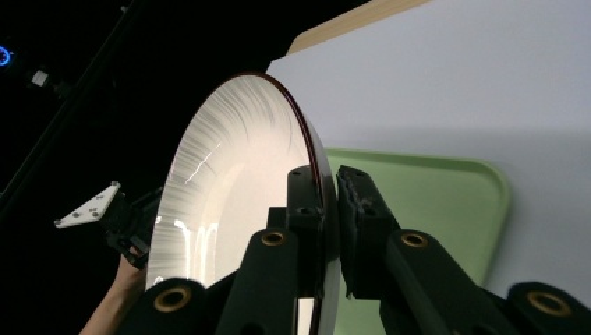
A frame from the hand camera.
pixel x=496, y=166 camera range	232 millimeters.
plate position in the image	x=223, y=182
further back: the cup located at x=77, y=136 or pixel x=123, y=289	Not in the image.
pixel x=441, y=36 depth value	339 millimeters.
